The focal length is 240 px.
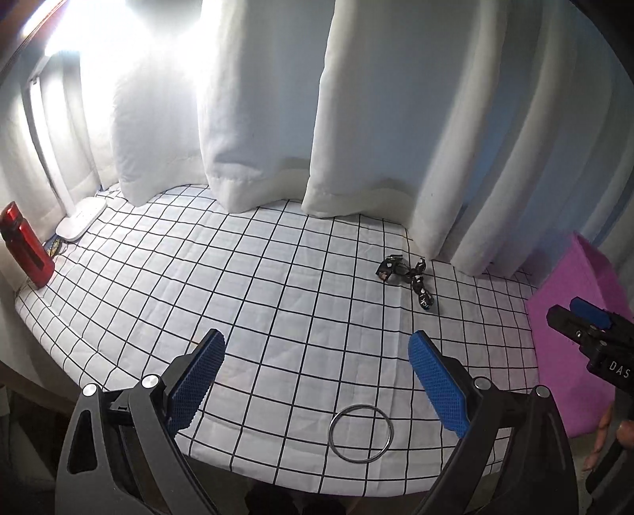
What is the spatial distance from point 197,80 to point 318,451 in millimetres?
544

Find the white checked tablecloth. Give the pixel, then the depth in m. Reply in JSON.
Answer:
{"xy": [254, 285], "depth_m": 0.329}

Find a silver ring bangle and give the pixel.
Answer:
(361, 433)

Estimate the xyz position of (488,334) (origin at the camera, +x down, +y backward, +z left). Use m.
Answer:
(0.112, -0.315, -0.278)

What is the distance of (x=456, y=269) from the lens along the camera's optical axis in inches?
15.62

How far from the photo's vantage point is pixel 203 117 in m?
0.298

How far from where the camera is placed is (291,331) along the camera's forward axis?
292mm

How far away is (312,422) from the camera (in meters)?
0.224

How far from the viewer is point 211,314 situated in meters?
0.292

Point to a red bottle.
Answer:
[26, 245]

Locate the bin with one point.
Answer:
(561, 373)

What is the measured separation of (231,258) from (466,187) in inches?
14.32

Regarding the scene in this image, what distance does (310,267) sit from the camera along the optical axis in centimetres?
36.0

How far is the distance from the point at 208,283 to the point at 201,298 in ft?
0.081

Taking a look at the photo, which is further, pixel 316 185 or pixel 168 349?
pixel 316 185

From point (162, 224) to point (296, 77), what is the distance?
1.125ft

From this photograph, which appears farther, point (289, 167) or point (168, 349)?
point (289, 167)

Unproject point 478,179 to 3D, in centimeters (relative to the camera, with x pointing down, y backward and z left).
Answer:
(-13.9, -31.4, -25.9)

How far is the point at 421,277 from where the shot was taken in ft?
1.126

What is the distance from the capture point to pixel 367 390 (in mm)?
253

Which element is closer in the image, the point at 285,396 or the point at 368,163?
the point at 285,396
